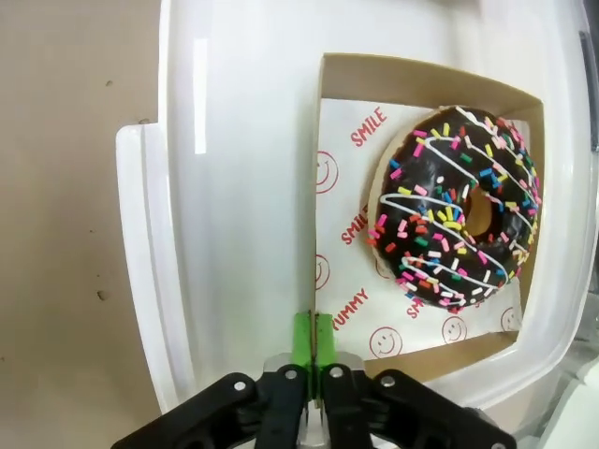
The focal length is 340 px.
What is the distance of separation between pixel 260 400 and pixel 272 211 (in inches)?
3.49

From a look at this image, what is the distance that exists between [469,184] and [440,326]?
8.9 centimetres

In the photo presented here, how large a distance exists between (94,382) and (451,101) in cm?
23.6

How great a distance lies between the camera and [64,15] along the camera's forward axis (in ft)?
0.361

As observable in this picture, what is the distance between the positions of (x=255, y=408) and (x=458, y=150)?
124 millimetres

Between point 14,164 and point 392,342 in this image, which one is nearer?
point 14,164

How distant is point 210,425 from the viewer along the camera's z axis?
82 millimetres

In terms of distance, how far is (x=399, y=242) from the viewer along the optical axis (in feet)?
0.468

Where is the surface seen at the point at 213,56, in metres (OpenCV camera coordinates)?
(-0.036, -0.080, 0.136)

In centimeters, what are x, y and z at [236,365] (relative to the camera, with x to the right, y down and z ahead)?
(-3.0, 6.8, 16.7)

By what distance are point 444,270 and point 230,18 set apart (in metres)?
0.150

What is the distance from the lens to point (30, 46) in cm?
11.1

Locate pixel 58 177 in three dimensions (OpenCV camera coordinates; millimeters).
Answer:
(-106, -26, 126)

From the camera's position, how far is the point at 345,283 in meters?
0.163

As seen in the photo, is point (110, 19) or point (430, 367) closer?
point (110, 19)

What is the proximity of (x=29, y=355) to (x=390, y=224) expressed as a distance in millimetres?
204

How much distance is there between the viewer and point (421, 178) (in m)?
0.130

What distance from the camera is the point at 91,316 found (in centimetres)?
14.1

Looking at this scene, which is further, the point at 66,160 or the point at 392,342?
the point at 392,342

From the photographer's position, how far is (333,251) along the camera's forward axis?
0.523ft

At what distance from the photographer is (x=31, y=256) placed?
13.2 cm
